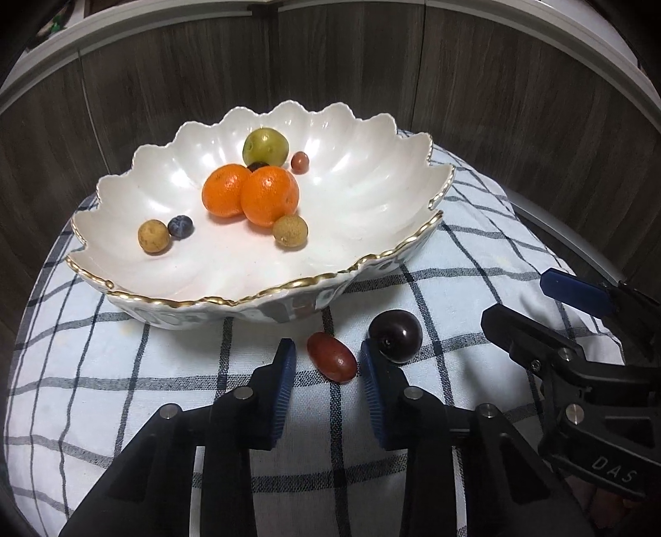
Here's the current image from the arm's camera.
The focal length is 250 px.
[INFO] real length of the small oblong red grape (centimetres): 3.0
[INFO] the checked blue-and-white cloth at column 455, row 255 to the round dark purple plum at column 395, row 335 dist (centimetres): 10.0
